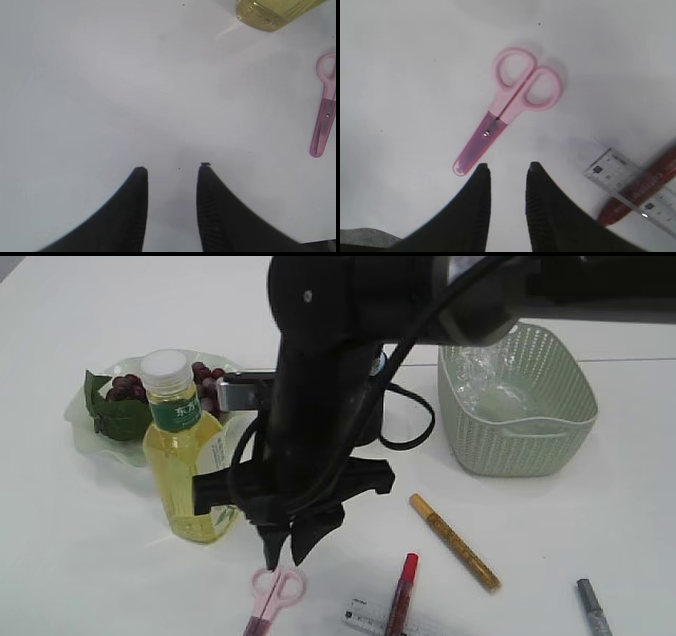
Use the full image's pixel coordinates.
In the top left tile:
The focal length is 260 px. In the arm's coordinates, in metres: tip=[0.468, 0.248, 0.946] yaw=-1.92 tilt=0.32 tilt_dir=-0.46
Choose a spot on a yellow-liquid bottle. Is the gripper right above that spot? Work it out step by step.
Yellow-liquid bottle: pixel (270, 9)
Where the gripper would land: (164, 136)
Offset right in the image ≈ 0.104 m
Offset up in the image ≈ 0.135 m
Image right, in the arm's axes = (cos(yaw), sin(yaw)) = (cos(-1.92), sin(-1.92)) = (-0.342, -0.940)
Image up, in the arm's axes = (-sin(yaw), cos(yaw)) = (0.940, -0.342)
Move = offset right × image right + offset up × image up = 0.104 × (-0.342, -0.940) + 0.135 × (0.940, -0.342) = (0.091, -0.144) m
Goal = tip + move = (0.468, 0.248) + (0.091, -0.144) = (0.559, 0.104) m
Distance to move = √(0.091² + (-0.144)²) = 0.170 m
Lined up (within 0.02 m)? 0.170 ≥ 0.02, so no
